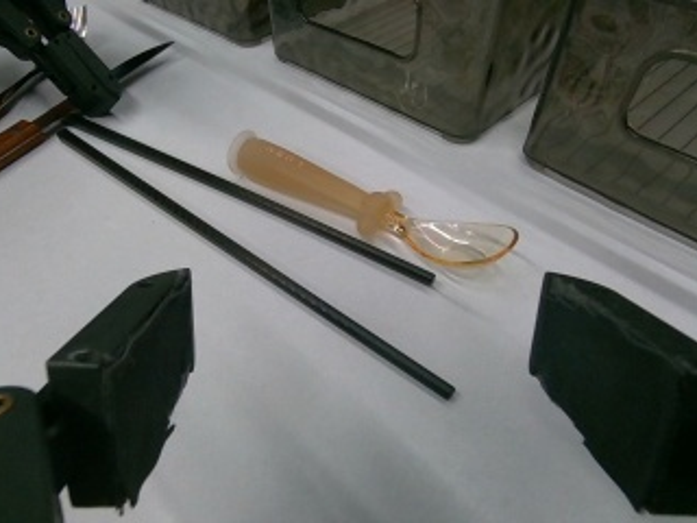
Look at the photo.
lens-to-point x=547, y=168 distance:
8.6 inches
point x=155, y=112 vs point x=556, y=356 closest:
Point x=556, y=356
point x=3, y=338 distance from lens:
6.5 inches
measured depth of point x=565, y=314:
3.5 inches
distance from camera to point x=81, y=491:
2.5 inches
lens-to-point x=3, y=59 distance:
12.4 inches
